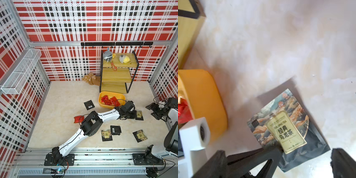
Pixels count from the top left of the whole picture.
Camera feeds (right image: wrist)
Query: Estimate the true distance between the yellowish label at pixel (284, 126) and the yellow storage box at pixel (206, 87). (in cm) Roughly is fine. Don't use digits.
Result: seventeen centimetres
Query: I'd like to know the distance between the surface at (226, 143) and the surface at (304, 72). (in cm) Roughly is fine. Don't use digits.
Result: twenty-five centimetres
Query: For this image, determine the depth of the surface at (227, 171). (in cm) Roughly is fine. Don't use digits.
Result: twelve centimetres
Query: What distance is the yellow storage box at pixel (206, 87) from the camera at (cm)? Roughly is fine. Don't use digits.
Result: twenty-seven centimetres
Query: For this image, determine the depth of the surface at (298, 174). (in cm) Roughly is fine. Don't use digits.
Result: twenty-one centimetres
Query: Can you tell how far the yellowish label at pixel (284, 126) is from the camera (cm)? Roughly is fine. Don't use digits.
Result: twenty centimetres
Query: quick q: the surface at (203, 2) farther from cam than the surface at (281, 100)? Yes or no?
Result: yes
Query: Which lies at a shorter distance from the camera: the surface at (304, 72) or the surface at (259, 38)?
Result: the surface at (304, 72)
